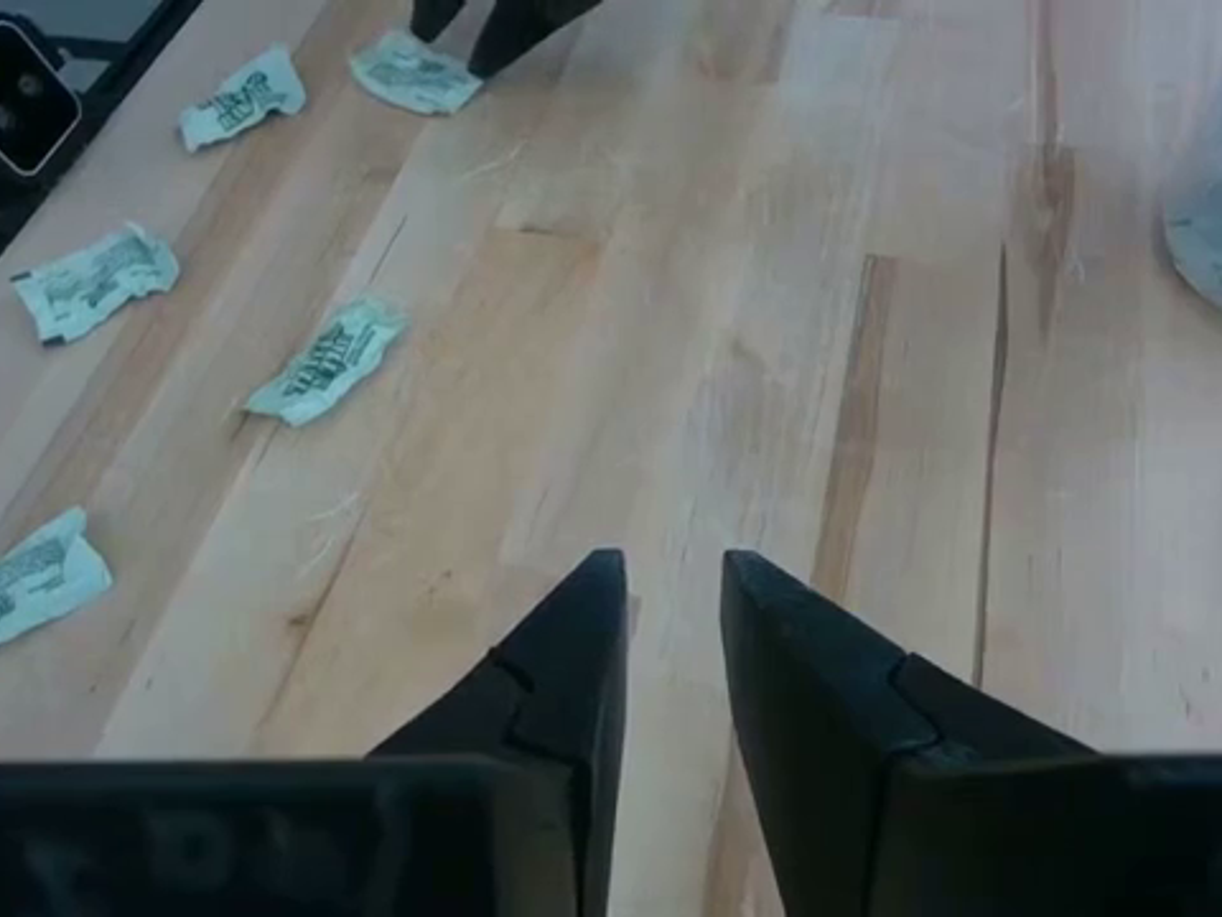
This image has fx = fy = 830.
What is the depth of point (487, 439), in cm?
25.6
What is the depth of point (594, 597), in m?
0.089
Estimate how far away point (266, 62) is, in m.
0.344
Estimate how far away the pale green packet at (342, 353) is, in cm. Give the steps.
Real span ~ 5.4 cm
Edge pixels: (278, 417), (391, 306)
Span in pixels = sqrt((391 - 278)**2 + (417 - 306)**2) = 158 px
Depth = focal length * real span / span in pixels = 830 * 5.4 / 158 = 28.4 cm
